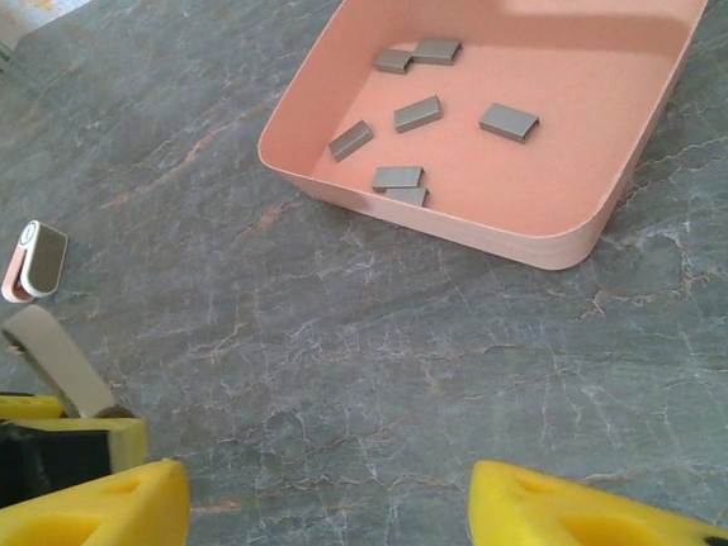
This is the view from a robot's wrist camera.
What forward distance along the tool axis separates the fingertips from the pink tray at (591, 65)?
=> 19.6cm
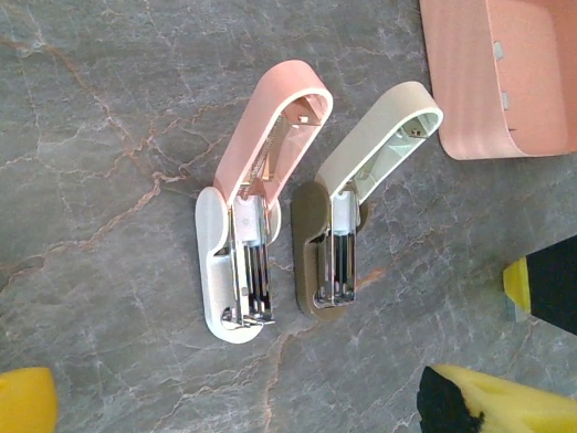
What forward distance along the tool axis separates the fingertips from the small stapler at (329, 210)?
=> 10.8cm
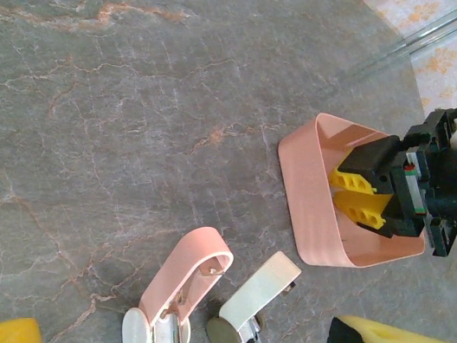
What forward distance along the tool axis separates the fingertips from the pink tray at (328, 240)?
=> 16.0cm
